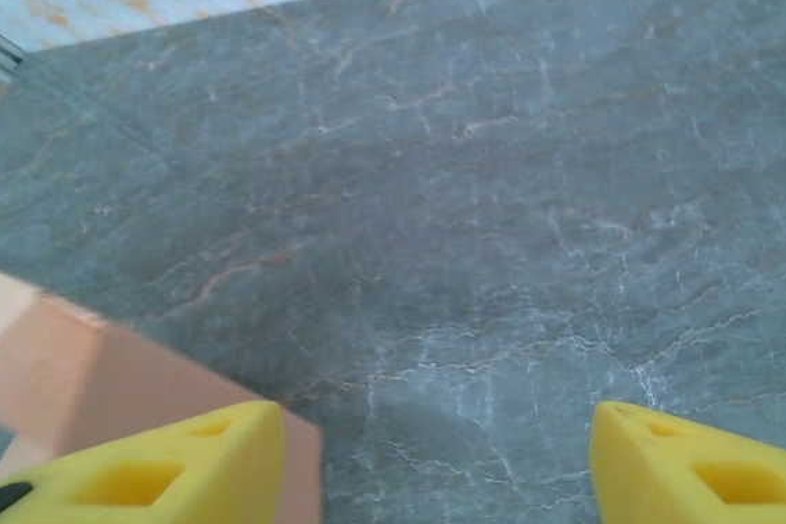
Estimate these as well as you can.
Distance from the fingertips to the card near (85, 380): 146 millimeters.
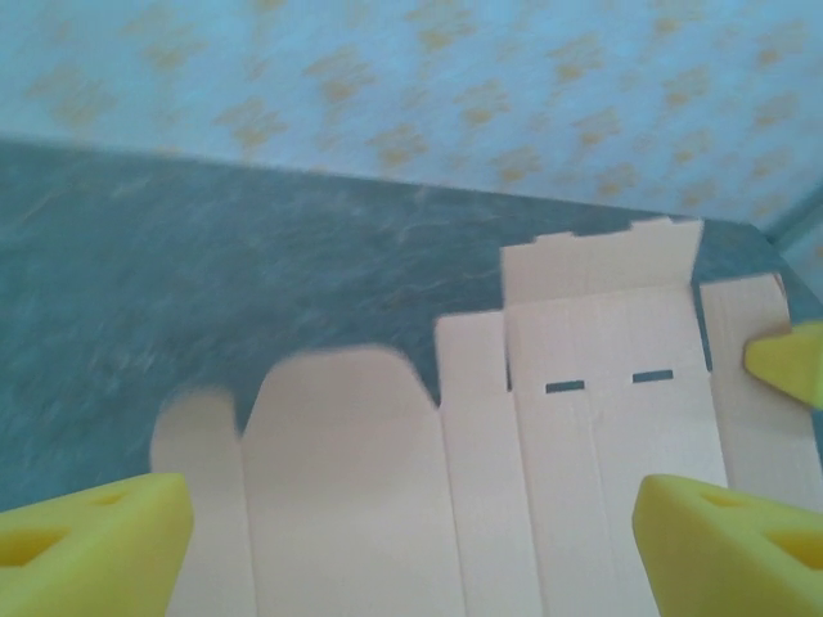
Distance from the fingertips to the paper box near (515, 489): 183 millimeters.
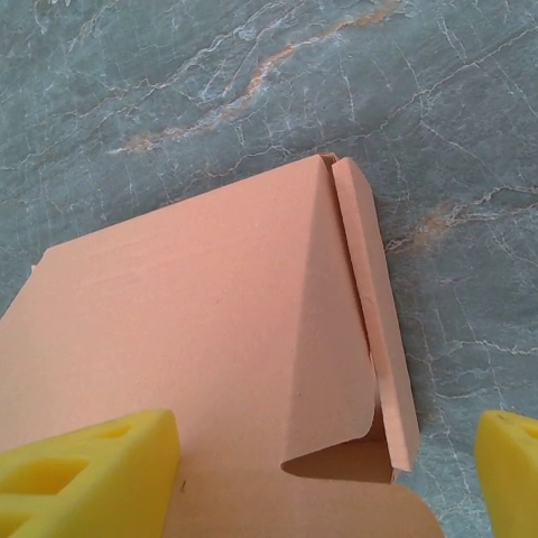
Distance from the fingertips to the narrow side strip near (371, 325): 52 millimeters.
